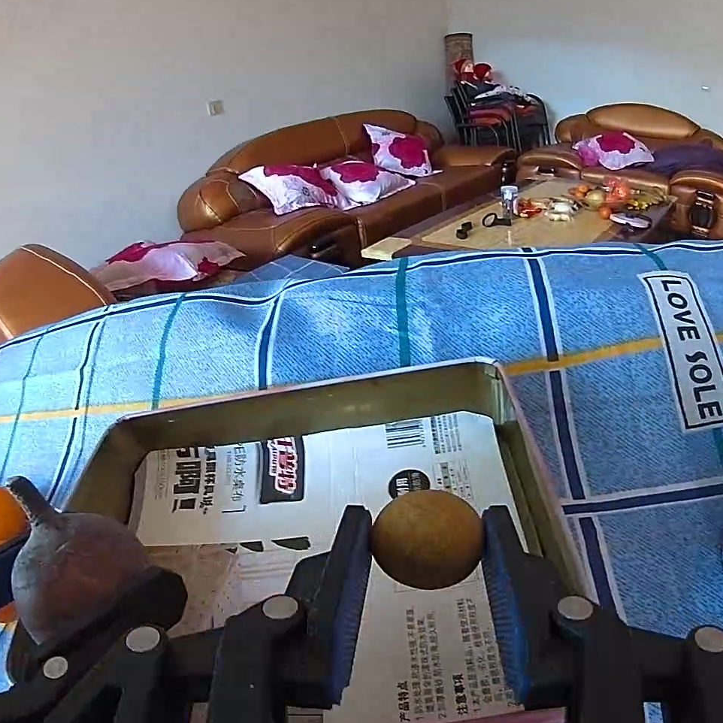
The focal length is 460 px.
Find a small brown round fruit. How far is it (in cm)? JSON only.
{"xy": [426, 538], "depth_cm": 10.8}
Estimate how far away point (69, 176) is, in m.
1.54
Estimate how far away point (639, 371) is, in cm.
21.6
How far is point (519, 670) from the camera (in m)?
0.07
